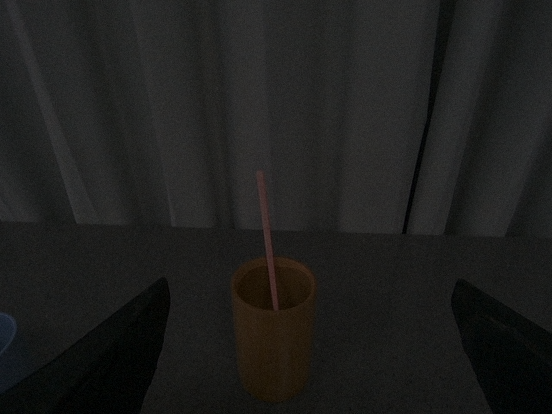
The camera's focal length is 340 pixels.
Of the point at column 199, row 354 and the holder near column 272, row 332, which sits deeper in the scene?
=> The point at column 199, row 354 is more distant.
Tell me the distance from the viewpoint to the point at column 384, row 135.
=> About 54.4 cm from the camera.
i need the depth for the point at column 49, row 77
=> 52.9 cm.
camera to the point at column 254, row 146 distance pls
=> Approximately 57.1 cm.
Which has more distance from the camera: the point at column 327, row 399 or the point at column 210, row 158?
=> the point at column 210, row 158
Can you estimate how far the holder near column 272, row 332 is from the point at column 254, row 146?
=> They're about 34.5 cm apart.
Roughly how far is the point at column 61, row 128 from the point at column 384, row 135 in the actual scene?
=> I'd say 53.4 cm.
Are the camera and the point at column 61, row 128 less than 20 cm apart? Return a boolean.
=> False
